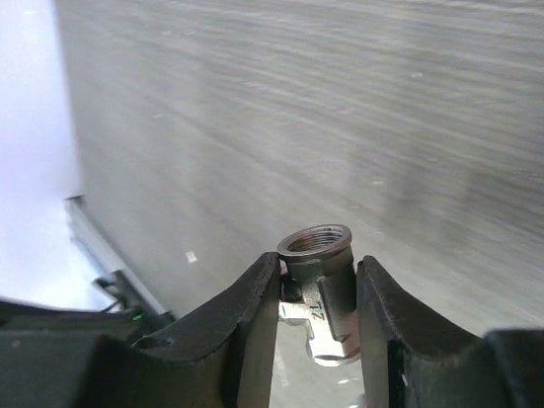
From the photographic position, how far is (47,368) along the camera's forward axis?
0.034m

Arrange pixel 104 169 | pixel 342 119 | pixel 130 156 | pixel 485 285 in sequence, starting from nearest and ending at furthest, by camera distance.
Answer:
1. pixel 485 285
2. pixel 342 119
3. pixel 130 156
4. pixel 104 169

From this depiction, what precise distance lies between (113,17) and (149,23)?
0.076 metres

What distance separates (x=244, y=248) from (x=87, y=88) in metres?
0.320

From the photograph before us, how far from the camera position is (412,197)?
186 mm

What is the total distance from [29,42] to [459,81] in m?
0.630

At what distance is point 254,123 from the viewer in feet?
0.886

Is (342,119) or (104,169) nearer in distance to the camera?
(342,119)

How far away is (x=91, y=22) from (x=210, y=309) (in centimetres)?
44.2

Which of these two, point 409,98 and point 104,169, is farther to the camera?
point 104,169

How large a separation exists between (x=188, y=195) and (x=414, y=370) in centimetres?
34.2

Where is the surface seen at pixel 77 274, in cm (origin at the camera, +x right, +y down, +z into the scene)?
(-34.1, 12.5, 80.1)

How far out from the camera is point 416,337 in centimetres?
7.4

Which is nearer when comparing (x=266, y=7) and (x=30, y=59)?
(x=266, y=7)

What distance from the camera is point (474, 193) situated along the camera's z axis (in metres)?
0.161

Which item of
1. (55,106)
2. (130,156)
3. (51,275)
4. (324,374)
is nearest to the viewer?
(324,374)

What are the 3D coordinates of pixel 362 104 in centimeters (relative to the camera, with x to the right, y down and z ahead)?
(4.3, -4.7, 19.7)

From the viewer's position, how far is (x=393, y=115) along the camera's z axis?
0.604ft

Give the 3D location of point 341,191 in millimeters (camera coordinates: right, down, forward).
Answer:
(37, -7, 222)

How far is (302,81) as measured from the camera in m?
0.226

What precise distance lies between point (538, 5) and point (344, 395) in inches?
9.16

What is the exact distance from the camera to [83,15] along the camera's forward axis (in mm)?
467

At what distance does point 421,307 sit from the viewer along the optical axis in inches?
3.59
